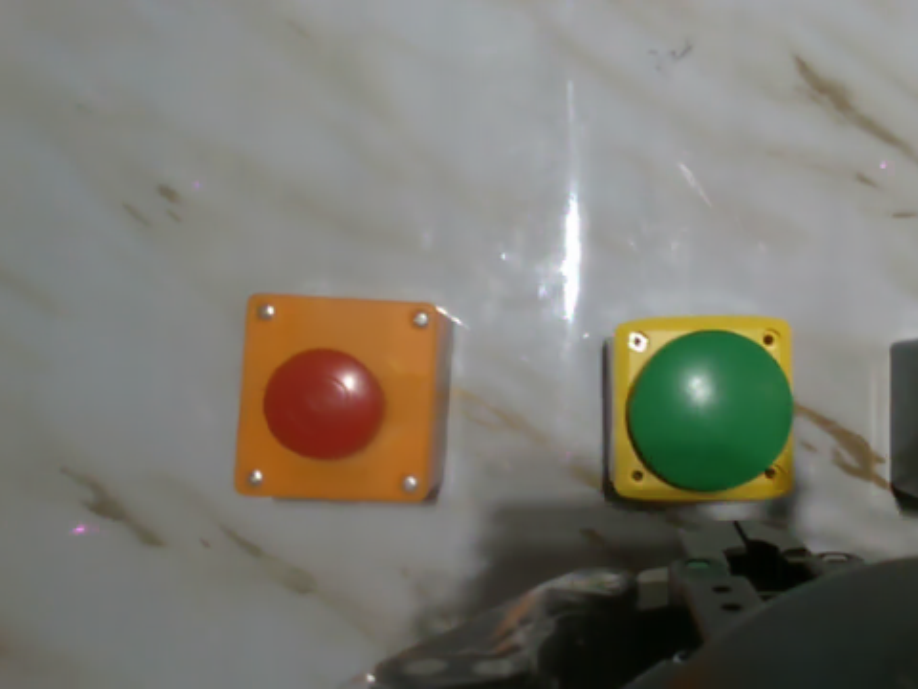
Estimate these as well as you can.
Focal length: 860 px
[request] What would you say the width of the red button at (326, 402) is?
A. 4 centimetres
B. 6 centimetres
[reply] A.
